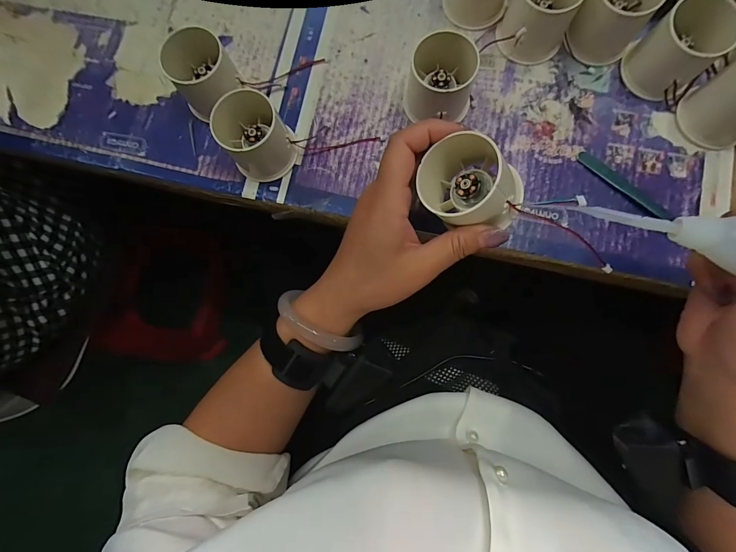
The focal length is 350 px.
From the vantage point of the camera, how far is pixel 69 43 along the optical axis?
1.113 ft

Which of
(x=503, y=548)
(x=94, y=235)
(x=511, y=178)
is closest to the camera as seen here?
(x=503, y=548)

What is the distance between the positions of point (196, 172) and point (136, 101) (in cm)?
9.4

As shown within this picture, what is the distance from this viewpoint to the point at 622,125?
0.970 feet

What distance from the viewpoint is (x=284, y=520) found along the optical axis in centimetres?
17.7

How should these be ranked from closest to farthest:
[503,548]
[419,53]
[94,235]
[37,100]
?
[503,548] < [419,53] < [37,100] < [94,235]

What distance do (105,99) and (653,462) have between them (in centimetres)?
52.8

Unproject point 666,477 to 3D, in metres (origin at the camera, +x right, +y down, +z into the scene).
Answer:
(0.198, 0.133, 0.232)

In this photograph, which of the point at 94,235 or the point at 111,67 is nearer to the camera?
the point at 111,67

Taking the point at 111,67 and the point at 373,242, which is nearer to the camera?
the point at 373,242

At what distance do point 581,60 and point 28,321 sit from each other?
677 mm

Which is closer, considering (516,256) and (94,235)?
(516,256)

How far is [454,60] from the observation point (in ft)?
0.95

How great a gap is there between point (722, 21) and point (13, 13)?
0.63 meters

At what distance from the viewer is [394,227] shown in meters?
0.21

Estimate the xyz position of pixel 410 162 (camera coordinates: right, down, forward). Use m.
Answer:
(0.026, -0.069, 0.212)

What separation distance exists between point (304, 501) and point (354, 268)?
0.13 meters

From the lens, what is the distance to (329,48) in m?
0.32

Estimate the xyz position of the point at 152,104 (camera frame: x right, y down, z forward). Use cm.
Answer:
(-20.0, -15.9, 32.4)

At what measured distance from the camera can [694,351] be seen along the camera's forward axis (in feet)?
0.71

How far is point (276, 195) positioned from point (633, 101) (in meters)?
0.32

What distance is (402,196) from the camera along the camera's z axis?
0.21 metres

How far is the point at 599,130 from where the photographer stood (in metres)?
0.29
